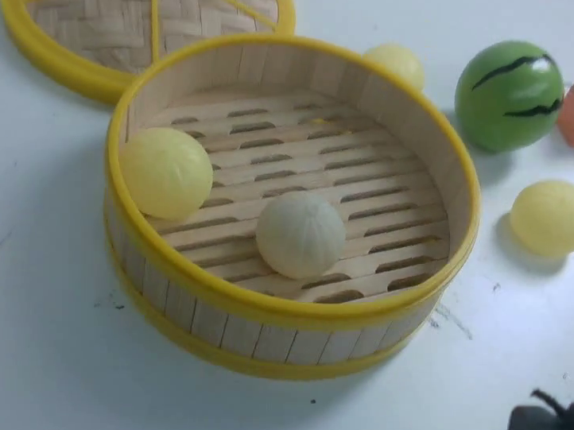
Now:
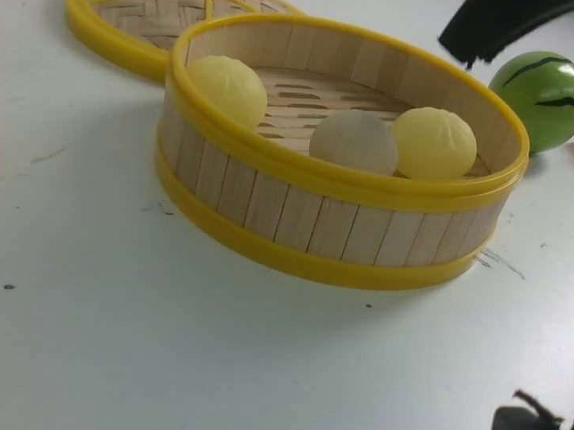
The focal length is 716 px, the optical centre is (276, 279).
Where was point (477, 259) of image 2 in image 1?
[426, 321]
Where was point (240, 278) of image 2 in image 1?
[189, 383]
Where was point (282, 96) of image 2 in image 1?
[234, 132]
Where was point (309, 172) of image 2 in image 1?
[247, 305]
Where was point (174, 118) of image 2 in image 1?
[115, 220]
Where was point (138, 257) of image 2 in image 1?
[90, 371]
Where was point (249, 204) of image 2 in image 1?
[193, 318]
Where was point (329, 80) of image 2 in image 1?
[287, 97]
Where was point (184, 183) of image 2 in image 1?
[132, 278]
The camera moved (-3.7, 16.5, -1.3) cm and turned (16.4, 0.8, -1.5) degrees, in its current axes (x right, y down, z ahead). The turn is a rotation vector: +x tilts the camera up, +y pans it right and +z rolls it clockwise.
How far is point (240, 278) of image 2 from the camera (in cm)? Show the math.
Same point in image 1: (189, 383)
Lens distortion: small
With the camera's turn undone = (189, 383) rotated by (-16.4, -0.8, 1.5) degrees = (165, 605)
Disparity in y = 605 - 278 = 327 px
Pixels from centre = 605 - 279 = 326 px
Depth = (focal length × move down - pixels from centre × move ahead) / disparity = (716 × 16.5 - 326 × (-1.3)) / 327 = (11814 - (-423.8)) / 327 = 12237.8 / 327 = 37.4 cm
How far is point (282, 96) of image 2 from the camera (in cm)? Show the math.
Same point in image 1: (234, 132)
Lens distortion: small
With the camera's turn undone = (234, 132) rotated by (-16.4, -0.8, 1.5) degrees = (226, 338)
Disparity in y = 338 - 96 = 242 px
Pixels from centre = 338 - 279 = 59 px
Depth = (focal length × move down - pixels from centre × move ahead) / disparity = (716 × 16.5 - 59 × (-1.3)) / 242 = (11814 - (-76.7)) / 242 = 11890.7 / 242 = 49.1 cm
